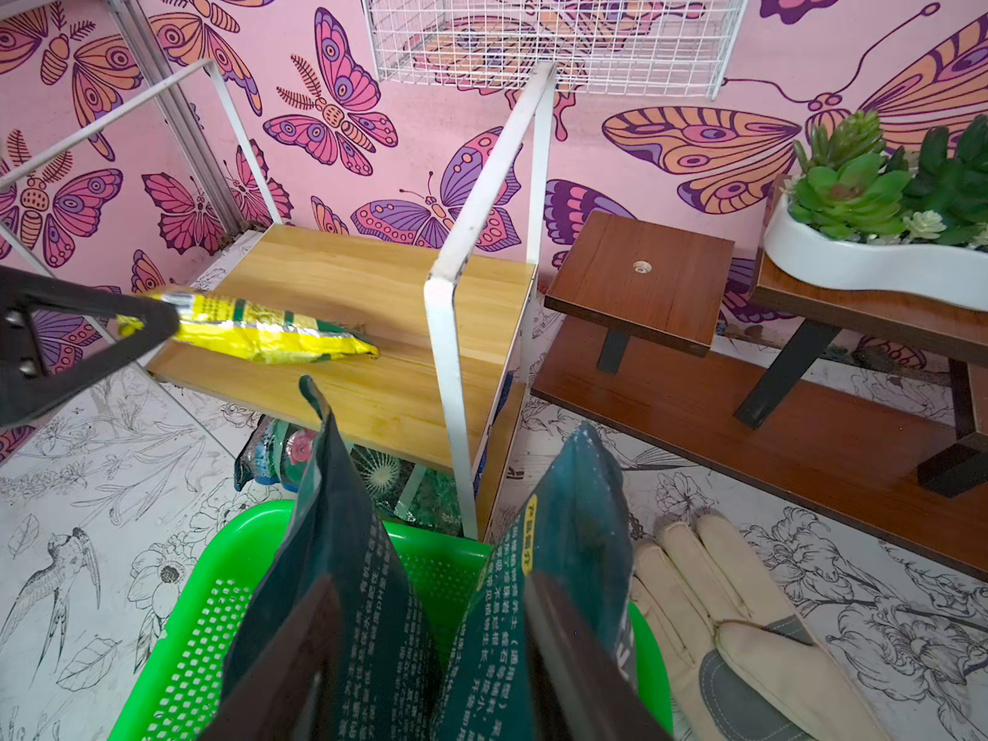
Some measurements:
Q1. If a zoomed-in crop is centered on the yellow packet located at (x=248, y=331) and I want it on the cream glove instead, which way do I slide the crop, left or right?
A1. Right

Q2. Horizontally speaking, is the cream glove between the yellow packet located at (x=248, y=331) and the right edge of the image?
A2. Yes

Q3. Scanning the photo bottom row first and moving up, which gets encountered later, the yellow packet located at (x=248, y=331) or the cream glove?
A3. The yellow packet

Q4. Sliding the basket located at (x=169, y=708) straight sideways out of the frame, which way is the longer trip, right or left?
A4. Right

